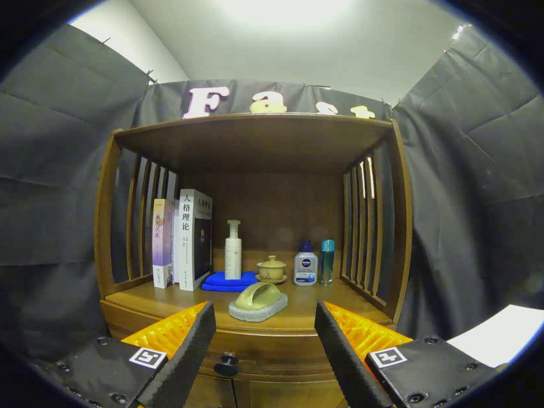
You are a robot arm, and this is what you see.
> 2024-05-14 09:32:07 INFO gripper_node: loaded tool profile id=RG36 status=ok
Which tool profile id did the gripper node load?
It loaded tool profile RG36.
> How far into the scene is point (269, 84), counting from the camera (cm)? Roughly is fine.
Its depth is about 151 centimeters.
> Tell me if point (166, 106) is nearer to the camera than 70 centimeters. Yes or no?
no
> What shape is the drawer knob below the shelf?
The drawer knob is round.
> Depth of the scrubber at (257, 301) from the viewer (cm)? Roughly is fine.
32 centimeters from the camera.
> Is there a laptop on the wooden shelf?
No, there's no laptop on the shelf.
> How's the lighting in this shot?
Bright overhead light, dimmer inside the cabinet
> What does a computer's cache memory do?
It keeps frequently used data close to the processor so it can be accessed faster.
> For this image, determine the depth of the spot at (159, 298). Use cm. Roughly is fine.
The camera is 36 centimeters from the spot at (159, 298).
